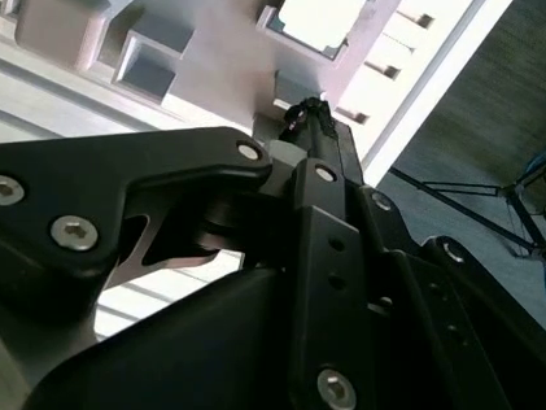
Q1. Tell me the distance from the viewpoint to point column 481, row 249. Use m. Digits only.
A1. 1.525

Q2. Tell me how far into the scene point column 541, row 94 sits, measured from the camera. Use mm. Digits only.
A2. 1232

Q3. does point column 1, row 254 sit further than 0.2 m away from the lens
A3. No.

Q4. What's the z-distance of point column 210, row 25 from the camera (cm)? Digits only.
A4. 32.4

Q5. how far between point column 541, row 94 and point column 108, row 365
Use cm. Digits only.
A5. 138.4

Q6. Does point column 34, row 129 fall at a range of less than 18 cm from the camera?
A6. No.

